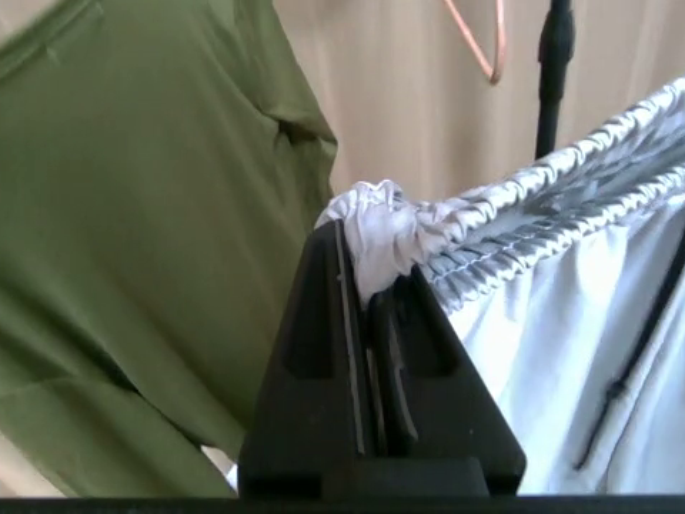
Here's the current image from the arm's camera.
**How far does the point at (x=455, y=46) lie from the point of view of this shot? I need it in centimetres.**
~68.9 cm.

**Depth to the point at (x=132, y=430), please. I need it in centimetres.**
~28.2 cm.

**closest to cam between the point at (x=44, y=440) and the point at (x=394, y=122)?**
The point at (x=44, y=440).

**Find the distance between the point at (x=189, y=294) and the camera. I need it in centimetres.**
~34.3 cm.

